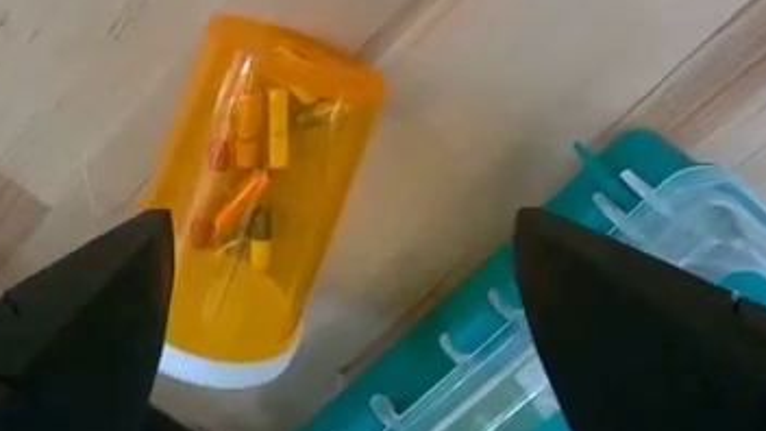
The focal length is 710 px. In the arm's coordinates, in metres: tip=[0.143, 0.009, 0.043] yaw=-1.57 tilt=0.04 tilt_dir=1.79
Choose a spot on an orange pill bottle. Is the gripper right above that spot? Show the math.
Orange pill bottle: at (281, 101)
Spot straight below the gripper: (341, 131)
Error right in the image ≈ -0.013 m
Error up in the image ≈ 0.005 m
Image right, in the arm's axes = (cos(yaw), sin(yaw)) = (cos(-1.57), sin(-1.57)) = (0.001, -1.000)
Image up, in the arm's axes = (-sin(yaw), cos(yaw)) = (1.000, 0.001)
Move = error right * image right + error up * image up = -0.013 * (0.001, -1.000) + 0.005 * (1.000, 0.001) = (0.005, 0.013) m
Goal = tip + move = (0.143, 0.009) + (0.005, 0.013) = (0.148, 0.022) m
Length of the move = sqrt(0.005^2 + 0.013^2) = 0.014 m
Lined up (within 0.02 m)? 0.014 < 0.02, so yes
